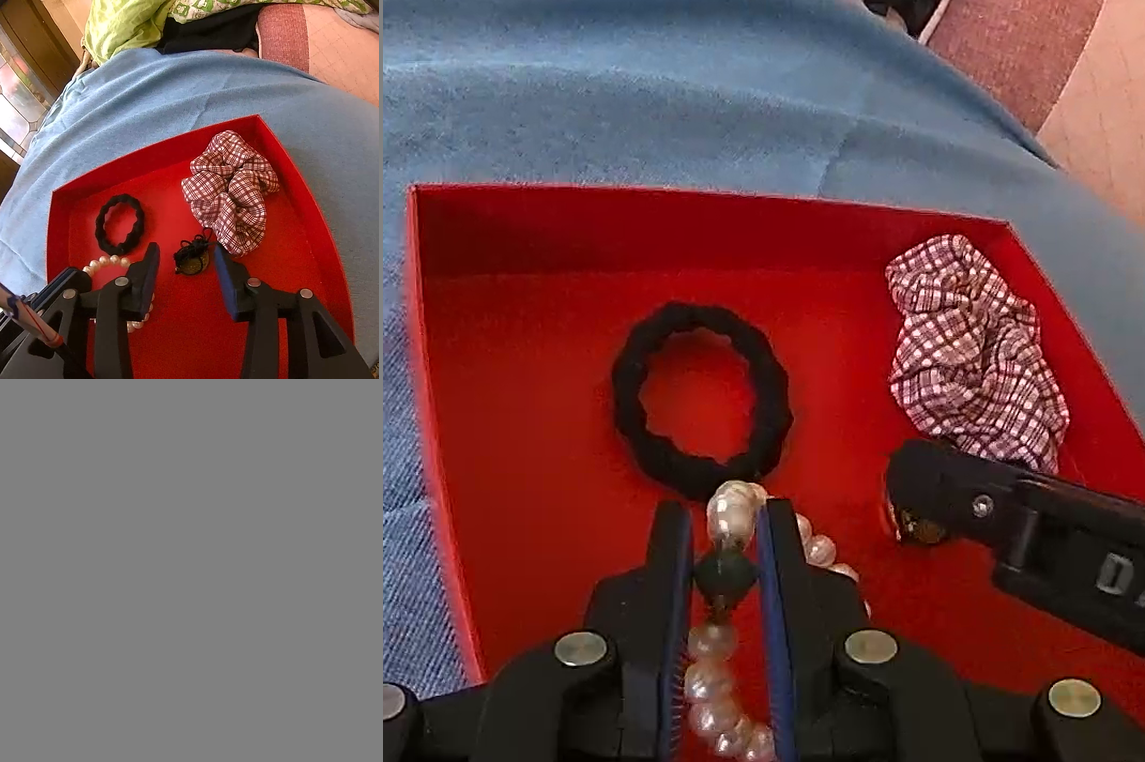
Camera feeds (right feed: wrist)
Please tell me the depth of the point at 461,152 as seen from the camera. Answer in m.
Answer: 0.19
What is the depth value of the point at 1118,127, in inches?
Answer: 18
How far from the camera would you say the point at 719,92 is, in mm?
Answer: 269
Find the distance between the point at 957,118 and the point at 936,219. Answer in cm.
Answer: 21
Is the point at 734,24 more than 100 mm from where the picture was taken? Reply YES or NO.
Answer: YES
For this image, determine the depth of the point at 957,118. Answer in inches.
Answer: 16
